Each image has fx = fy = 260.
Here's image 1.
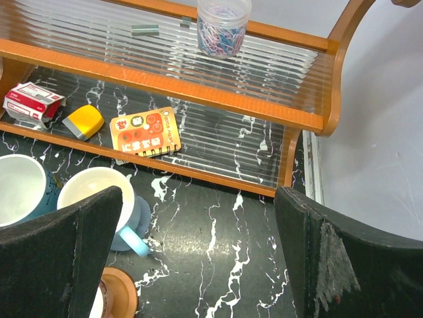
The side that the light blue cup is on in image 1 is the left.
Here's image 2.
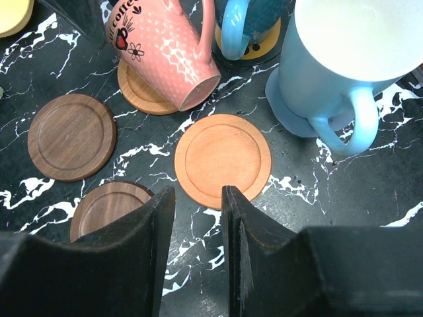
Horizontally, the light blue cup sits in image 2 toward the right.
